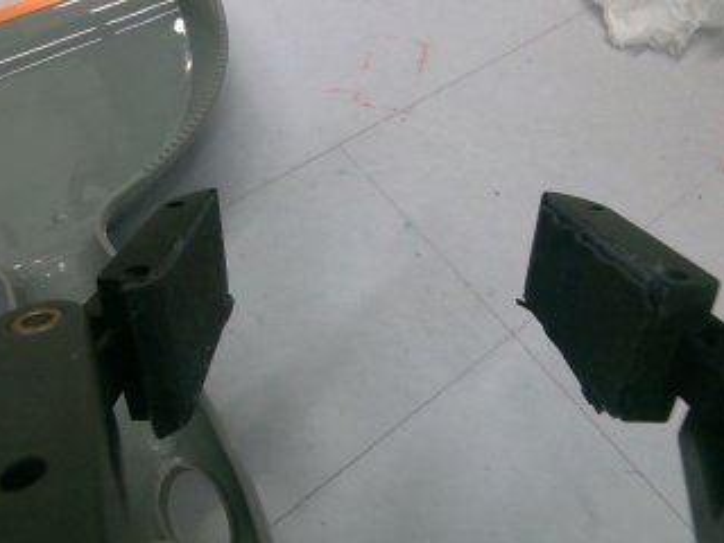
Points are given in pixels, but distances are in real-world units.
how far between the spot at pixel 136,354 and the spot at pixel 89,202
Reply in plain English. The spot at pixel 136,354 and the spot at pixel 89,202 are 115 millimeters apart.
the depth at the spot at pixel 234,473? Reply in plain English. The distance from the camera to the spot at pixel 234,473 is 100 millimeters.
What distance separates the spot at pixel 107,367 from the camera? Reply in plain English. The camera is separated from the spot at pixel 107,367 by 76 millimeters.
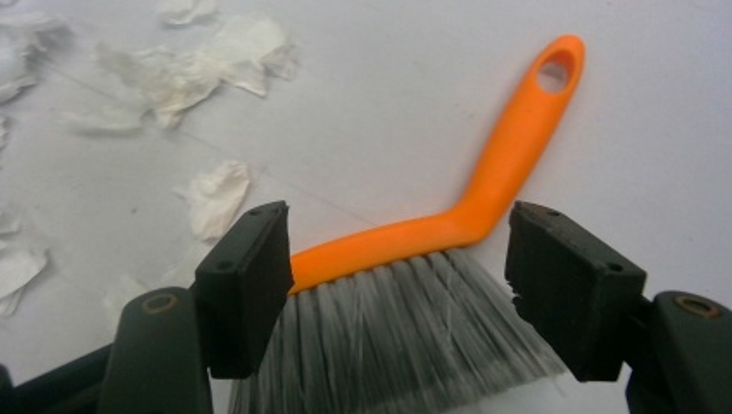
how far between the spot at pixel 610,218 and the spot at pixel 534,219
Reply in plain English. The spot at pixel 610,218 and the spot at pixel 534,219 are 106 millimeters apart.
the depth at the spot at pixel 221,282? Reply in plain English. The distance from the camera to the spot at pixel 221,282 is 68 millimeters.
What distance separates the spot at pixel 465,250 from the camera? Reply in plain English. The camera is separated from the spot at pixel 465,250 by 165 millimeters.
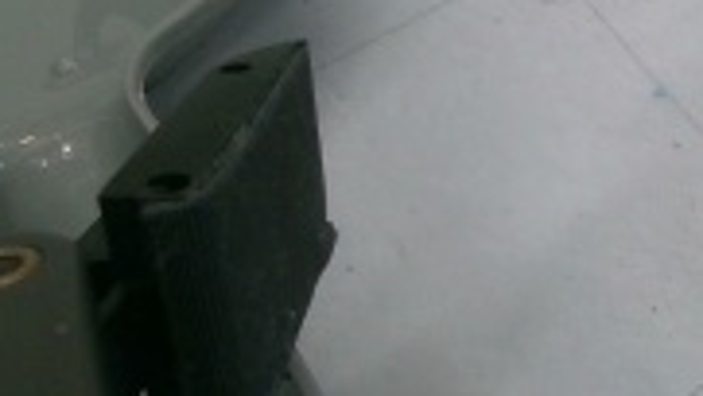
how far between the spot at pixel 603,106 and the spot at pixel 25,281
Reply in plain English. The spot at pixel 603,106 and the spot at pixel 25,281 are 115 millimeters apart.
the depth at the spot at pixel 13,91? Reply in plain English. The distance from the camera to the spot at pixel 13,91 is 184 millimeters.
What distance separates the spot at pixel 401,238 from the camera? Reply in plain English. The camera is separated from the spot at pixel 401,238 by 157 millimeters.
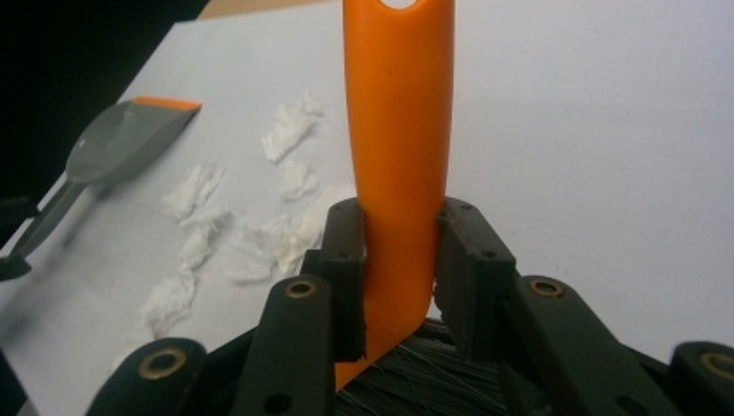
how far between the spot at pixel 213,136 and the spot at pixel 459,299
Reply in plain English. The spot at pixel 213,136 and the spot at pixel 459,299 are 394 millimeters apart.
the depth at the spot at pixel 547,68? Reply in plain English. The distance from the camera to the spot at pixel 547,68 is 255 millimeters.
What distance separates the spot at pixel 213,136 from the camera? Reply in plain English. The camera is separated from the spot at pixel 213,136 by 414 millimeters.
